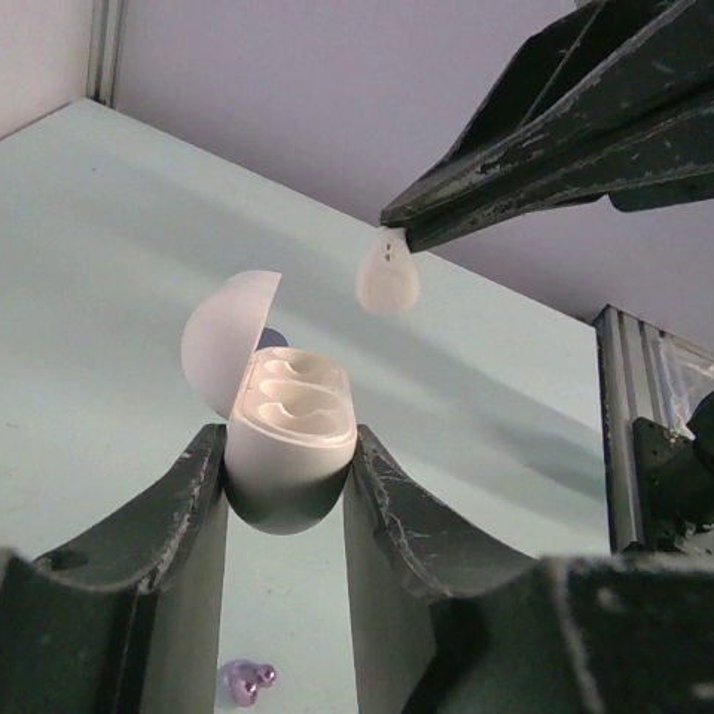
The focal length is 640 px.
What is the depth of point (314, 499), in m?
0.12
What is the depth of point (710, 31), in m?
0.13
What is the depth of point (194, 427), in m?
0.50
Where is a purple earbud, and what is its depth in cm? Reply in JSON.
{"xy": [249, 676], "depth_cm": 37.6}
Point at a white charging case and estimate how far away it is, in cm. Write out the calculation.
Pixel: (278, 390)
Edge pixels: (232, 278), (317, 521)
Apparent size = sqrt((317 - 232)**2 + (521 - 278)**2) = 257 px
True size ~ 5.2 cm
Distance = focal length * true size / apparent size = 640 * 5.2 / 257 = 12.9 cm
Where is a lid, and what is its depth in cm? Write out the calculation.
Pixel: (231, 316)
Edge pixels: (187, 320), (255, 347)
Apparent size = sqrt((255 - 187)**2 + (347 - 320)**2) = 73 px
True size ~ 1.4 cm
Distance = focal length * true size / apparent size = 640 * 1.4 / 73 = 12.3 cm
